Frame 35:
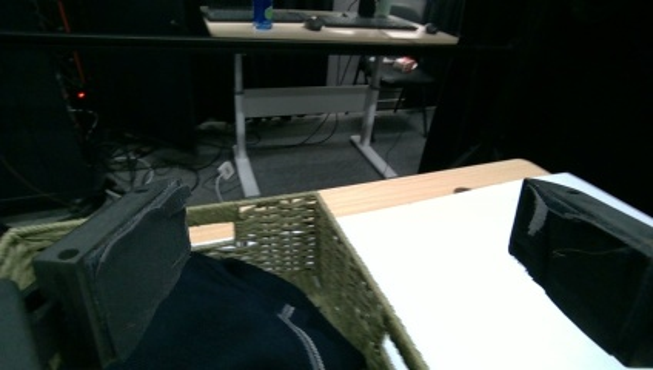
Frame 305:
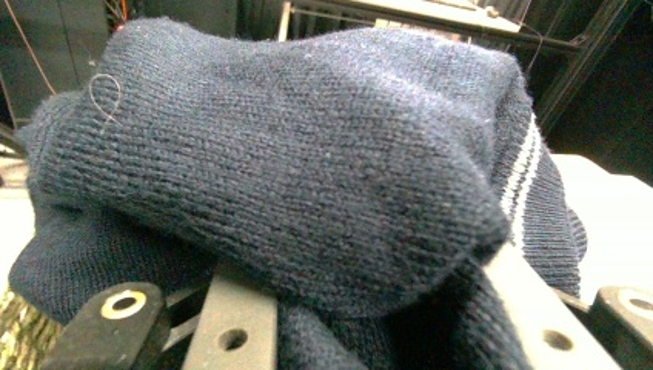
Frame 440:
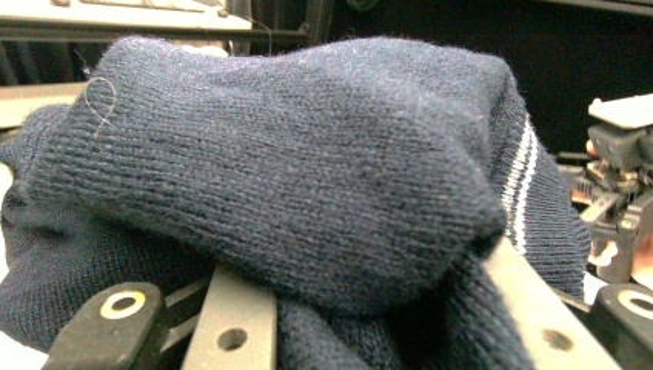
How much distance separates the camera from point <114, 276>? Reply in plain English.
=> Point <114, 276> sits about 0.083 meters away.
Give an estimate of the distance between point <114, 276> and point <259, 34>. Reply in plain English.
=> About 1.358 meters, straight-line.
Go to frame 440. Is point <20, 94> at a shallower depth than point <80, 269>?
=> No.
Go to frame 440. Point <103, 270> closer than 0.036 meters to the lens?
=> No.
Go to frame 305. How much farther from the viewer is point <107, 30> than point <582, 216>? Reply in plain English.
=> Just about 0.707 meters.
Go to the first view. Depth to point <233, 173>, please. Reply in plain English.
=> The camera is 1.716 meters from point <233, 173>.
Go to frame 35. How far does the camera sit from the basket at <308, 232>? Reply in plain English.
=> 0.359 meters, roughly.
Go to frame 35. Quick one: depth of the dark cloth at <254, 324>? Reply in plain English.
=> Around 0.229 meters.
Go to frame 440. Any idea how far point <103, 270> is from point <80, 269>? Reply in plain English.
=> 0.006 meters
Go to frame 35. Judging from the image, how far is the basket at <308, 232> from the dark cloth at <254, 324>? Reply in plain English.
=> That's roughly 0.141 meters.
